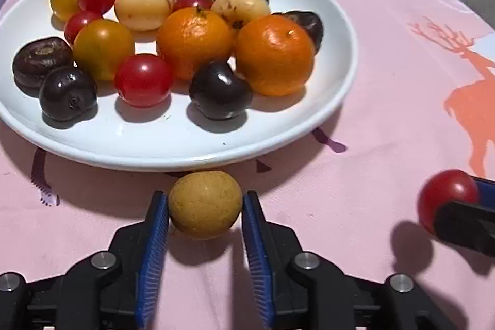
Operator: Which would the camera see as farther away: the white plate or the tan round fruit located at (207, 201)?
A. the tan round fruit
B. the white plate
Robot: B
Operator: Test: the red tomato located at (144, 80) width greater than 0.055 meters?
A. Yes
B. No
Robot: B
Operator: Guess how far the red tomato located at (144, 80) is from the lens.
A. 0.573 meters
B. 0.160 meters
C. 0.085 meters
D. 0.303 meters
Robot: B
Operator: How far apart are the red tomato located at (144, 80) and the white plate located at (163, 138) in real space, point to point?
A. 0.008 meters
B. 0.032 meters
C. 0.004 meters
D. 0.016 meters
Robot: B
